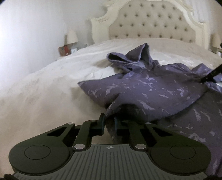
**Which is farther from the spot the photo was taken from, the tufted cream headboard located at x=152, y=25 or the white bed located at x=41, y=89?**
The tufted cream headboard

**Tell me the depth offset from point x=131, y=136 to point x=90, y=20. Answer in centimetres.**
127.2 centimetres

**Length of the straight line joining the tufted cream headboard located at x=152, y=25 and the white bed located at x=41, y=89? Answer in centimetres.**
144.5 centimetres

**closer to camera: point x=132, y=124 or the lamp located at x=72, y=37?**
Point x=132, y=124

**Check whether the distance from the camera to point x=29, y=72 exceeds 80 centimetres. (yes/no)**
Yes

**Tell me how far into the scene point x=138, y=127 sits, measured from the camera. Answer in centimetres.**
8.7 centimetres

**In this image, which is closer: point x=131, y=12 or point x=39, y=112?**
Point x=39, y=112

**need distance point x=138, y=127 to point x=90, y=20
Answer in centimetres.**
176.4 centimetres

